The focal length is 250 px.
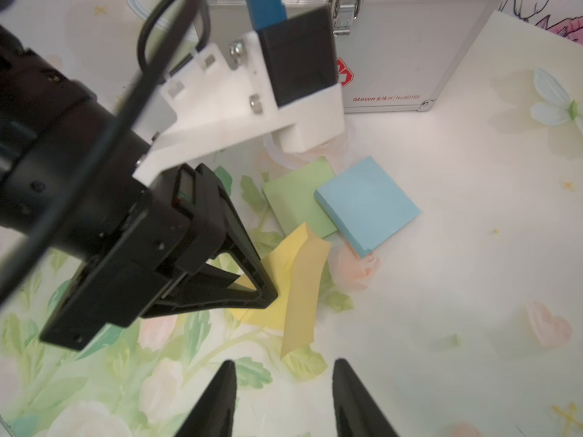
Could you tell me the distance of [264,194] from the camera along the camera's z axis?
26.6cm

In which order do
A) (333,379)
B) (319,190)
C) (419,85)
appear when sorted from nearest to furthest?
(333,379), (319,190), (419,85)

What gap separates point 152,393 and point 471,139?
0.413m

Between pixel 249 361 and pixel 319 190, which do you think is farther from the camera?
pixel 319 190

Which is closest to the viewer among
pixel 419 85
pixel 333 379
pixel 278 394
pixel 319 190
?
pixel 333 379

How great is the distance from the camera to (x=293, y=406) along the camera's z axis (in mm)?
200

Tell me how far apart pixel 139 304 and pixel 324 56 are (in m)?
0.121

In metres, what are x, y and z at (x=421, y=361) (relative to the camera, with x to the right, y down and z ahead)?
(0.114, 0.118, 0.214)

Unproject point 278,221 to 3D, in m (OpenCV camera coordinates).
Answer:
(-0.014, 0.003, 0.257)

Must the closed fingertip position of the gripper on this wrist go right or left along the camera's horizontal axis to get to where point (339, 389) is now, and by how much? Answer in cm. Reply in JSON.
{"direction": "right", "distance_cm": 1.8}

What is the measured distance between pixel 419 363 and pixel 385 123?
24.3 cm

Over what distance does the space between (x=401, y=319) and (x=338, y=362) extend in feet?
0.543

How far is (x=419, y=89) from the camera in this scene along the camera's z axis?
0.292m

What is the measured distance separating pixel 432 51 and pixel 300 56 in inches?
8.93

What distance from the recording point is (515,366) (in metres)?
0.215

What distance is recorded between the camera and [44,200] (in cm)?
8.7

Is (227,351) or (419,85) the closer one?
(227,351)

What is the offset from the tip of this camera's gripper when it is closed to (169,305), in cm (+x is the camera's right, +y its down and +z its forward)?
(-6.1, -1.2, 3.0)

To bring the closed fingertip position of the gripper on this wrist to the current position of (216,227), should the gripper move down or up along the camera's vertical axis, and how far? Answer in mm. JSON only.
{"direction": "up", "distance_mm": 51}

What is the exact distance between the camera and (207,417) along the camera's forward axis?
0.206 feet

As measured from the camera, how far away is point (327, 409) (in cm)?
20.0

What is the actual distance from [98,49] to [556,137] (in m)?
0.602

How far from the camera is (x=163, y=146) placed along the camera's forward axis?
0.093 meters

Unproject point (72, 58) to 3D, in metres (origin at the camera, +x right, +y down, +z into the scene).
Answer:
(-0.306, -0.208, 0.340)

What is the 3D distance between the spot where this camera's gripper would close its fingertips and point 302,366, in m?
0.135

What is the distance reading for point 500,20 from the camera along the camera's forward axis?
372mm

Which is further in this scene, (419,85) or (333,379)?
(419,85)
